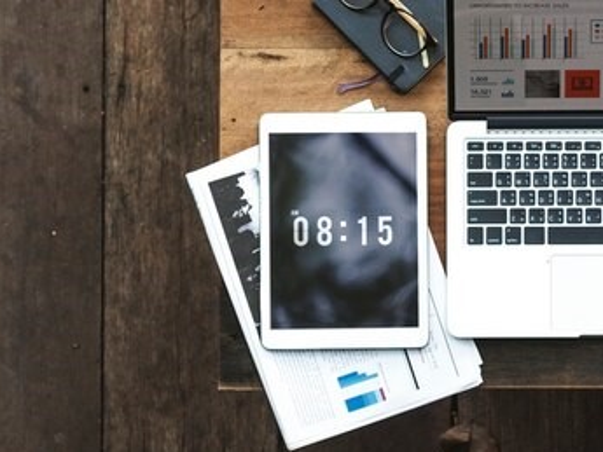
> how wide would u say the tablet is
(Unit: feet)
I'd estimate 0.5 ft.
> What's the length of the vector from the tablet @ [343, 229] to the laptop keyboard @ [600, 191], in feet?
About 0.9 ft apart.
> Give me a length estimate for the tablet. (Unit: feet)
Maybe 0.8 ft.
